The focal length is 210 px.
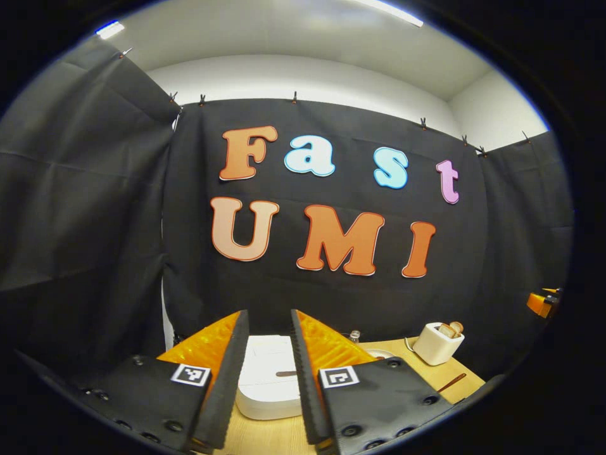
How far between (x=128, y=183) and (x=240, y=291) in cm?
75.3

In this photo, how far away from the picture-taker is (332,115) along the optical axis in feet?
2.952

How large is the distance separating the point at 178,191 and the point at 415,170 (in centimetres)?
122.7

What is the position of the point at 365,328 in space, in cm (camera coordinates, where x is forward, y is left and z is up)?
(85.7, -32.8, -55.6)

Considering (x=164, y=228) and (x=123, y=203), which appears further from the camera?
(x=164, y=228)

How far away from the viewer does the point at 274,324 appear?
85.4 centimetres

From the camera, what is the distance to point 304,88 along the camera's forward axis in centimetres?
92.5

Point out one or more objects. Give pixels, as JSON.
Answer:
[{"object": "closed rice cooker", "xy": [266, 385]}]

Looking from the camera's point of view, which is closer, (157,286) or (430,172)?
(157,286)

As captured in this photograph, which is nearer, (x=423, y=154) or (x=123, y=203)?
(x=123, y=203)

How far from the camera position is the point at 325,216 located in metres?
0.865

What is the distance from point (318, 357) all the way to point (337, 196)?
2.781 ft

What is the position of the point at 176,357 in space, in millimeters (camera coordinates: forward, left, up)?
(66, 59, -75)

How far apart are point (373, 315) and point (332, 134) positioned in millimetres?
1009

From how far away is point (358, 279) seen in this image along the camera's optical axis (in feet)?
2.840

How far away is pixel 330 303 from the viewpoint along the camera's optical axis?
2.811 feet

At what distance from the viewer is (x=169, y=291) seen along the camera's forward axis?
2.752 feet

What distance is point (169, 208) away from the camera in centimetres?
85.9
